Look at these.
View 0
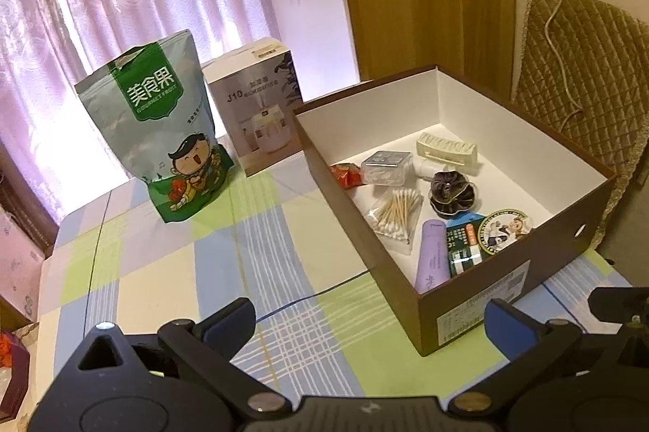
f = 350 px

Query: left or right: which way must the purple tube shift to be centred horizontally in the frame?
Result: left
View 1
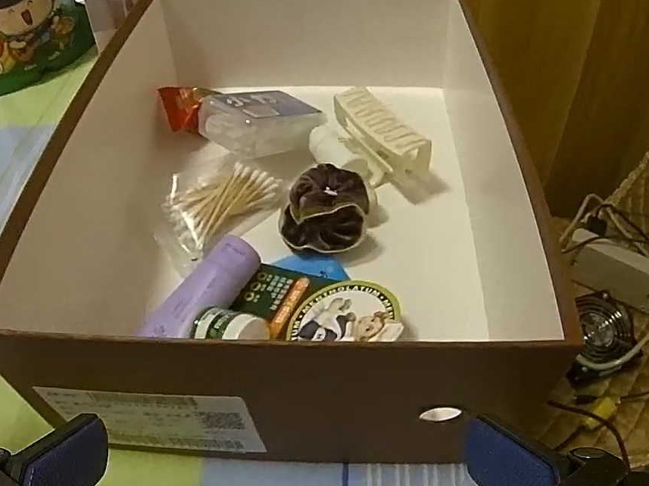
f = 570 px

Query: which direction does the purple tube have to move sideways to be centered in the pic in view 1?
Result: right
